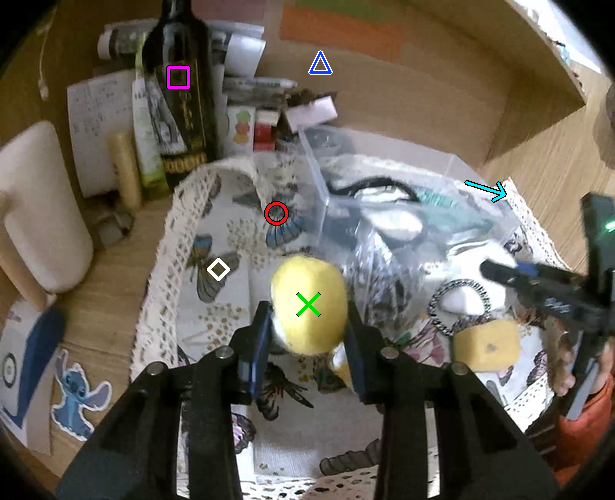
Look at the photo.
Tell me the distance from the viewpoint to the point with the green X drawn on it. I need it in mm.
94 millimeters.
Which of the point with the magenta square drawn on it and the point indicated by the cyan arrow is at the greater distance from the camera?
The point indicated by the cyan arrow.
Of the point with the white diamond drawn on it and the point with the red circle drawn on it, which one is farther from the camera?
The point with the red circle drawn on it.
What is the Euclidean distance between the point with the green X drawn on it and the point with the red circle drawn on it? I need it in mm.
166 millimeters.
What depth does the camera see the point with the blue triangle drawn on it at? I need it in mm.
296 millimeters.
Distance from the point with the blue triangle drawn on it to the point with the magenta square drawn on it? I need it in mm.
255 millimeters.
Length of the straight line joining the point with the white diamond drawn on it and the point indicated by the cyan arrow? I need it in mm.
576 millimeters.
